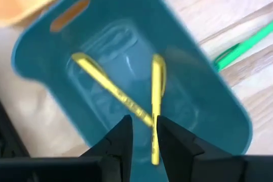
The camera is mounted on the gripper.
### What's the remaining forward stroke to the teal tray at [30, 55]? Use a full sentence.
The fingertips would draw level with the teal tray at [30, 55] after a forward move of 0.070 m.

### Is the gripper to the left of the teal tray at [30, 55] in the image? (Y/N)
N

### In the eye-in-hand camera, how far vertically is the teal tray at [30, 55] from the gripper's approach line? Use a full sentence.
In tool coordinates, the vertical delta from the gripper's pointing axis to the teal tray at [30, 55] is 0.034 m up.

